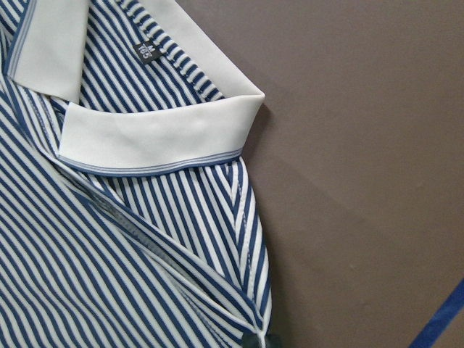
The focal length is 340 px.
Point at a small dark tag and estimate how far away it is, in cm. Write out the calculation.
Location: (147, 52)
Edges: (143, 43), (153, 59)
Apparent size = √((153 − 143)² + (59 − 43)²) = 19 px
Actual size ≈ 1.3 cm
Depth = focal length × actual size / apparent size = 340 × 1.3 / 19 = 23.3 cm
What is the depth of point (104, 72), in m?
0.224
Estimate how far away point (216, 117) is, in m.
0.210
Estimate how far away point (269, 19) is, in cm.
22.5
